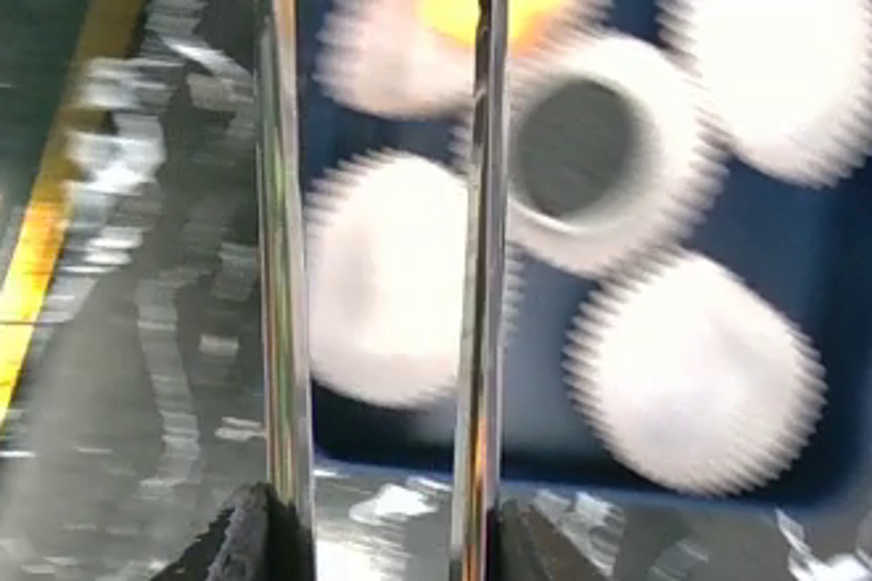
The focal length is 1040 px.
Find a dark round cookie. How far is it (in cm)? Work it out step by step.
Pixel: (582, 130)
Endpoints: (520, 200), (625, 96)
Apparent span = √((625 − 520)² + (200 − 96)²) = 148 px
True span ≈ 5.0 cm
Distance from the camera = focal length × true span / apparent span = 1040 × 5.0 / 148 = 35.1 cm
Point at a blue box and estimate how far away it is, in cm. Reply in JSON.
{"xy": [817, 249], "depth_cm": 35.9}
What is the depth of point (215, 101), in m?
0.347
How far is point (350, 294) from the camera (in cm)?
33.8
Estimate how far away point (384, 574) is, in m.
0.367
